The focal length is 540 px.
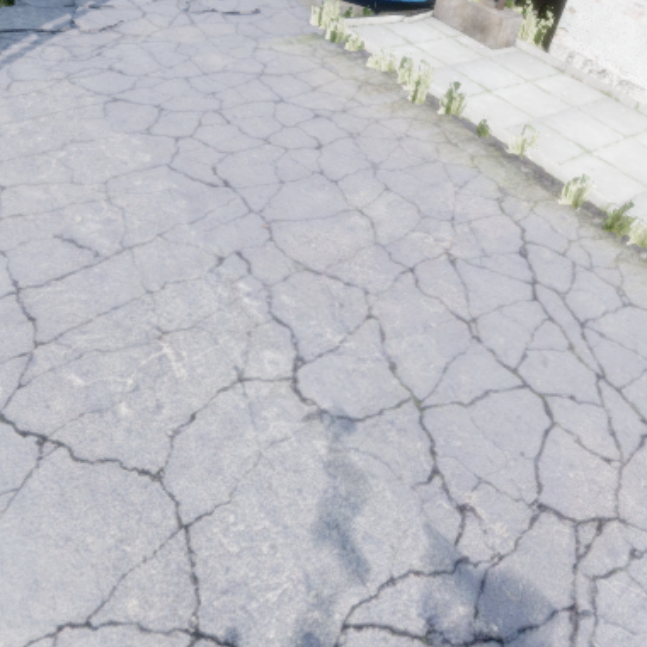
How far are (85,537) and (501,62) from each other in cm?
955

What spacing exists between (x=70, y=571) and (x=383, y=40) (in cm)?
925

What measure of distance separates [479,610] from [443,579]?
26cm

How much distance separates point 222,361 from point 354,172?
10.4 ft

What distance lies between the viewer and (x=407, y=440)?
4311 millimetres

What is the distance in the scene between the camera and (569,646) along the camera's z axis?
355 cm

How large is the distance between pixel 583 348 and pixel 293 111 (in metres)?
4.86

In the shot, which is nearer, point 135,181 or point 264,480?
point 264,480

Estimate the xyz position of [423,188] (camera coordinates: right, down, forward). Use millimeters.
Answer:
(1229, -1678, 6479)

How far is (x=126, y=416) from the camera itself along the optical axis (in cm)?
421

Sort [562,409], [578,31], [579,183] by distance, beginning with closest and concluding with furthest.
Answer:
[562,409]
[579,183]
[578,31]

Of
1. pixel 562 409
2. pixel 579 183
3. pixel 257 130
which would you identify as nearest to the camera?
pixel 562 409

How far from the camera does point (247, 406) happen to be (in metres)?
4.36

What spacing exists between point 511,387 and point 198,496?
2652 mm

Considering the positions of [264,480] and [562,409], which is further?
[562,409]

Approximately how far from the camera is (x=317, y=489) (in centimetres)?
401

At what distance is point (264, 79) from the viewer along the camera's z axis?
7.90m

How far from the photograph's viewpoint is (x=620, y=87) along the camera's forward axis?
28.8ft

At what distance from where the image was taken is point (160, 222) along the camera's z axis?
5.61 meters

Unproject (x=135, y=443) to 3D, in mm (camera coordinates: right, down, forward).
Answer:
(-1331, 823, 4091)

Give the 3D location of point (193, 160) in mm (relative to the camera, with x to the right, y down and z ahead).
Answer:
(-1547, -1960, 6355)

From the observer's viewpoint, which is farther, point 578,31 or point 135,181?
point 578,31

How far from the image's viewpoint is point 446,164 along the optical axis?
271 inches
